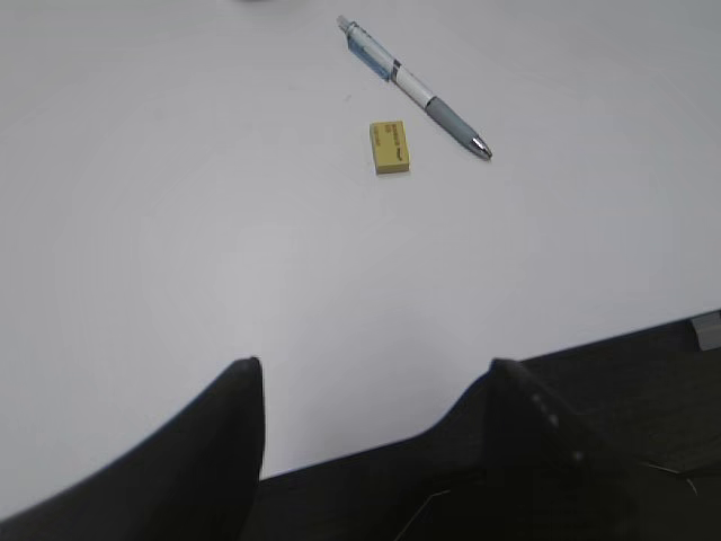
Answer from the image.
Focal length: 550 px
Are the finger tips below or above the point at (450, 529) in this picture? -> above
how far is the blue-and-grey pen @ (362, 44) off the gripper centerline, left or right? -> left: 0.3 centimetres
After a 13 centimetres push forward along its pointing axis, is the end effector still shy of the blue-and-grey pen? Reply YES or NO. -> YES
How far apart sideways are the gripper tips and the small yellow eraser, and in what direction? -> right: 1.5 centimetres
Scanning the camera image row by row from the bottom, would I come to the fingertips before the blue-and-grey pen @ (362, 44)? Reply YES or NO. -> YES
